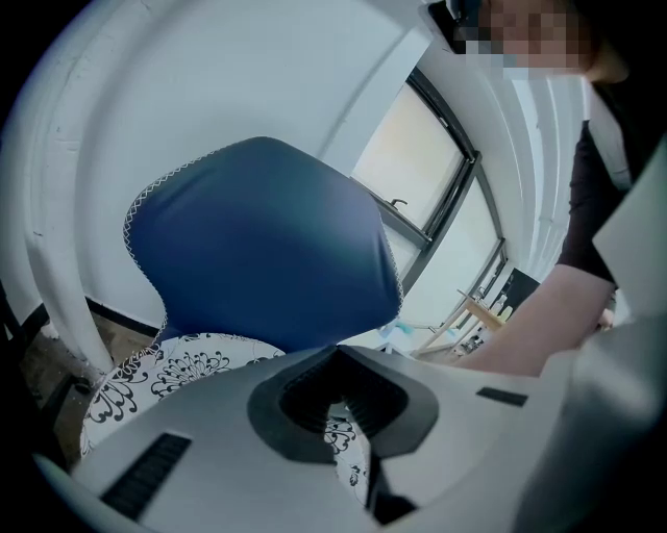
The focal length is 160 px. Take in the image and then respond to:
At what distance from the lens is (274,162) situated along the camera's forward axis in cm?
21.7

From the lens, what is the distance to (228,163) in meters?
0.183

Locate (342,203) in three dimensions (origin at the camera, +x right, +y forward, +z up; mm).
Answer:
(15, 266, 114)

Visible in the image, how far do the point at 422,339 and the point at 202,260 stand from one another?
205.1cm

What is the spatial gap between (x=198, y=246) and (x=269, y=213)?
0.377 ft

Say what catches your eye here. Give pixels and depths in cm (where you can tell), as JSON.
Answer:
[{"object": "printed fabric", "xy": [341, 431]}, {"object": "blue backrest", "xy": [261, 250], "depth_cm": 22.6}]

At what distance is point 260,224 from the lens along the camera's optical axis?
0.217 m

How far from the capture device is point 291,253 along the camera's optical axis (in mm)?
244

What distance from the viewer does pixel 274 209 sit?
0.729ft

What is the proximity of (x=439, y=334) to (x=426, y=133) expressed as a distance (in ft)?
5.215

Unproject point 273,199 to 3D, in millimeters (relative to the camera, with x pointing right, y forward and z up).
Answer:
(-91, 220, 104)

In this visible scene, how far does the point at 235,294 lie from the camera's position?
232mm

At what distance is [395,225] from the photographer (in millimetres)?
906

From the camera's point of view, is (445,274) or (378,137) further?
(445,274)

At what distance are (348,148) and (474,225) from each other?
5.466ft

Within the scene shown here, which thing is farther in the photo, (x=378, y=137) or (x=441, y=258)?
(x=441, y=258)

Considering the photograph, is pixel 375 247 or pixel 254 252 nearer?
pixel 254 252

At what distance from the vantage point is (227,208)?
0.192 meters
